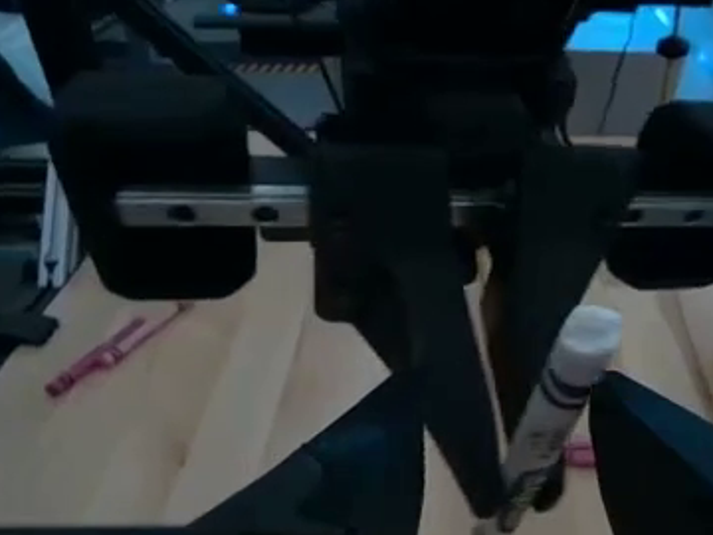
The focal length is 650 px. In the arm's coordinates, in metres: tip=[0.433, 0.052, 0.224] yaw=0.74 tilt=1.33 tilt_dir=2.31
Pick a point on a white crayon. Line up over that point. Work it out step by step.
White crayon: at (587, 343)
Spot straight below the gripper: (509, 437)
Error right in the picture ≈ 0.008 m
Error up in the picture ≈ -0.009 m, ignoring height (the point only appears above the landing spot because of the viewpoint)
Picture right, in the arm's axes = (cos(yaw), sin(yaw)) = (cos(0.74), sin(0.74)) = (0.738, 0.674)
Picture up, in the arm's axes = (-sin(yaw), cos(yaw)) = (-0.674, 0.738)
Move = error right × picture right + error up × picture up = 0.008 × (0.738, 0.674) + (-0.009) × (-0.674, 0.738) = (0.012, -0.001) m
Target = tip + move = (0.433, 0.052) + (0.012, -0.001) = (0.445, 0.051) m
Length of the move = √(0.012² + (-0.001)²) = 0.012 m
Lined up to begin with (within 0.02 m)? 0.012 < 0.02, so yes
